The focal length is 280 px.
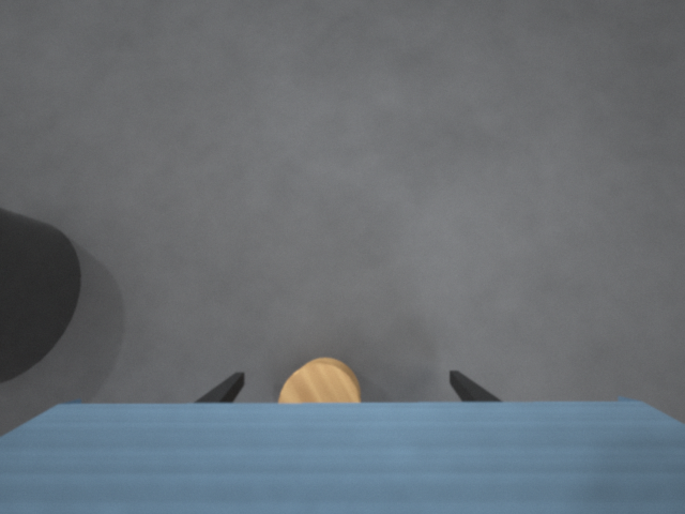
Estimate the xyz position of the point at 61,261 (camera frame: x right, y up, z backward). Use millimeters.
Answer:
(-155, -3, -156)

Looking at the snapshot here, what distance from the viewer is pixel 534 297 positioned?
0.485ft

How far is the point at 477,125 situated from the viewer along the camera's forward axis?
0.567 feet

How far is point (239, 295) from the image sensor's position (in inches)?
6.17

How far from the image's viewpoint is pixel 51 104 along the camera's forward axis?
19.5 centimetres

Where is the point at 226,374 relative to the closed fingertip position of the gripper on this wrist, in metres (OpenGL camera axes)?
(-0.062, -0.006, -0.017)

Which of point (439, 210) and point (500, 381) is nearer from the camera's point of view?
point (500, 381)

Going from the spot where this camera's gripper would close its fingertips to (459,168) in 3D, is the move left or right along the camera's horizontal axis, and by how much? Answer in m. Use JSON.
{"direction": "right", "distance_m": 0.067}

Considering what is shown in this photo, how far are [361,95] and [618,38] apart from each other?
0.169 meters

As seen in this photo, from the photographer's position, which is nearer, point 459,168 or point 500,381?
point 500,381

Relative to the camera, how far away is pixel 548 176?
0.534ft

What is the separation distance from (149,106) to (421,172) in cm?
18.5

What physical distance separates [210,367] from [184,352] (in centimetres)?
1.7

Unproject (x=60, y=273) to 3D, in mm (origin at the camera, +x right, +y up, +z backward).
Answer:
(-152, -9, -153)

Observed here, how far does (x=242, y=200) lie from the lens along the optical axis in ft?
0.558

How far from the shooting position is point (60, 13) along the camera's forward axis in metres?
0.215

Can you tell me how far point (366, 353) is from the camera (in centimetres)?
14.6

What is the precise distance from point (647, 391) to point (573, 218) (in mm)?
89

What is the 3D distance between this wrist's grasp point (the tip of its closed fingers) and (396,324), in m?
0.038

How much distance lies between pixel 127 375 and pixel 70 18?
0.873ft

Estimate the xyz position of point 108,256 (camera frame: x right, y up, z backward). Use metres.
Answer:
(-0.138, 0.000, -0.166)

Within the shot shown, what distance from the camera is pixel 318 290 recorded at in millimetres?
155

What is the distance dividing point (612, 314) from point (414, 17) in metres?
0.219
